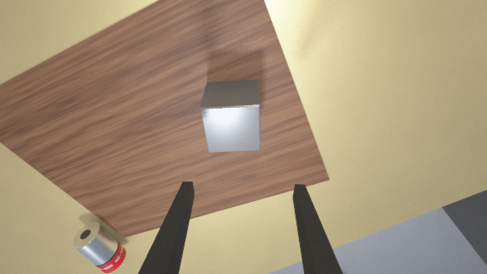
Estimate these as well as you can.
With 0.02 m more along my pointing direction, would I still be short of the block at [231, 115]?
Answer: Yes
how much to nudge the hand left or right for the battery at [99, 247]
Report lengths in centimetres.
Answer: 17.1 cm to the left
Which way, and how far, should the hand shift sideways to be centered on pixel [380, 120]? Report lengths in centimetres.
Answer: 12.1 cm to the right
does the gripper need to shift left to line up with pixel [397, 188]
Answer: No
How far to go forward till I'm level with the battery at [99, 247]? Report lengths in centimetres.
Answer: 5.5 cm
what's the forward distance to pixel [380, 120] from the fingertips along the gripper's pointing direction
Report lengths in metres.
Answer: 0.088 m
